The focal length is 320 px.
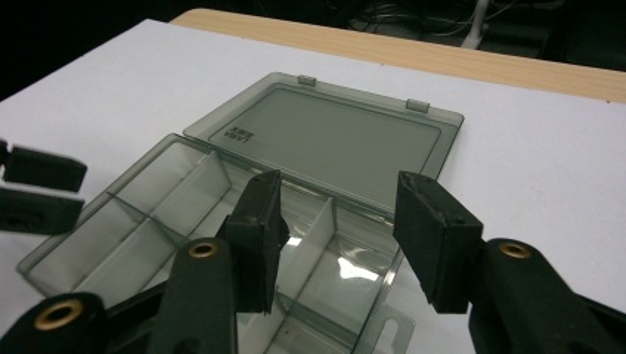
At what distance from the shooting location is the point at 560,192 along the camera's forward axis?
0.740 ft

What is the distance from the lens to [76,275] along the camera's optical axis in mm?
221

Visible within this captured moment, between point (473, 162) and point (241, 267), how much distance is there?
0.228 metres

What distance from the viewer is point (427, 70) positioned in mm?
371

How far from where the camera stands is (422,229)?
83 mm

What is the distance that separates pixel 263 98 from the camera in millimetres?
323

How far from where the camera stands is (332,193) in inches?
7.79

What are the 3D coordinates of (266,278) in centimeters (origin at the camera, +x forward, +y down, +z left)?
(7.8, 2.4, 1.1)

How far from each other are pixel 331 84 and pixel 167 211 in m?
0.196

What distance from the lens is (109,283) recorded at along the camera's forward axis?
7.51 inches

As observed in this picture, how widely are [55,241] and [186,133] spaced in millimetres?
115

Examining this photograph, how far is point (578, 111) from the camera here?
0.270 metres

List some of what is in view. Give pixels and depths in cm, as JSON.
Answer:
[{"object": "lid", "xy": [332, 139], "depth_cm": 28.4}]

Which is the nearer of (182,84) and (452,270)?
(452,270)

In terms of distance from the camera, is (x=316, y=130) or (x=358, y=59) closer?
(x=316, y=130)

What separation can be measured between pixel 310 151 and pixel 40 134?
0.971 ft

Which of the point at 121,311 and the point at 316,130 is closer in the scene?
the point at 121,311

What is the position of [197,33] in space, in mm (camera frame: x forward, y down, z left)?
(455, -206, 164)
